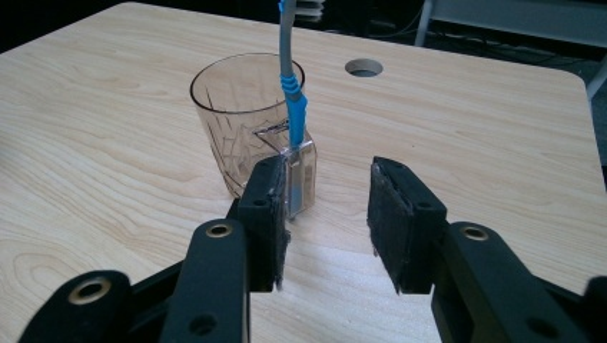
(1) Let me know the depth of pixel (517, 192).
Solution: approx. 25.9 cm
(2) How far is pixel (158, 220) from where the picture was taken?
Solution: approx. 25.7 cm
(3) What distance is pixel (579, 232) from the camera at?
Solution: approx. 23.1 cm
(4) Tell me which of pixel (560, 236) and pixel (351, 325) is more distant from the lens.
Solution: pixel (560, 236)
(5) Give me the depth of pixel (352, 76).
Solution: approx. 39.8 cm
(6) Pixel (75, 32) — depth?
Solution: approx. 55.0 cm
